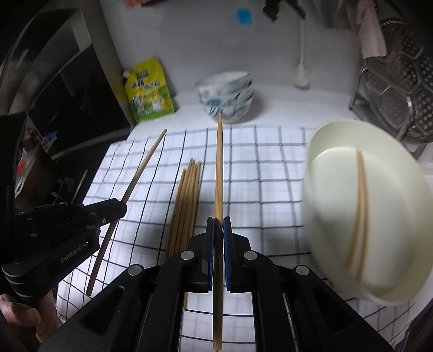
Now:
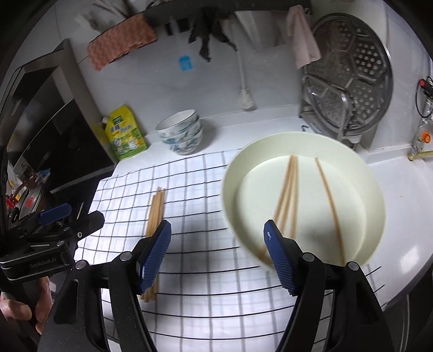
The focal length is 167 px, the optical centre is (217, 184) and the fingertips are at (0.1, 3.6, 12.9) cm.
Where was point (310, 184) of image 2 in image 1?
[378, 189]
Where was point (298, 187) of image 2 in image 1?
[367, 189]
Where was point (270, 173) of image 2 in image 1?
[339, 164]
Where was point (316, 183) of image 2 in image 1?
[384, 190]
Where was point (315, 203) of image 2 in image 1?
[384, 214]
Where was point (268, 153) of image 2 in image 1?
[337, 140]
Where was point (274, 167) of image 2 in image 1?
[343, 158]
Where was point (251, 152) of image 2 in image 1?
[323, 135]
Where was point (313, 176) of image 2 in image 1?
[381, 180]
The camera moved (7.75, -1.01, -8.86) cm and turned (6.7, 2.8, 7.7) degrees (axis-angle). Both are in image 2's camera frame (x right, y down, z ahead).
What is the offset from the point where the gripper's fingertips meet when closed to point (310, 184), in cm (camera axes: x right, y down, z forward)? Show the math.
Match in image 1: (378, 189)
Lens distortion: too large to triangulate
Estimated depth ≈ 28.3 cm
Right of the camera ≈ 17.7 cm
Down from the camera ≈ 0.0 cm
Offset = (right, down, depth) - fingertips = (17.7, 0.0, 28.3) - (0.1, 3.6, 12.9) = (17.6, -3.6, 15.4) cm
Between the fingers? no
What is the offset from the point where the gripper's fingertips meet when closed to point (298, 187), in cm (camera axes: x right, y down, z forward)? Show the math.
Match in image 1: (367, 189)
Lens distortion: too large to triangulate
Estimated depth ≈ 28.6 cm
Right of the camera ≈ 15.1 cm
Down from the camera ≈ 0.6 cm
Offset = (right, down, depth) - fingertips = (15.1, 0.6, 28.6) - (0.1, 3.6, 12.9) = (15.0, -3.0, 15.7) cm
Between the fingers? no
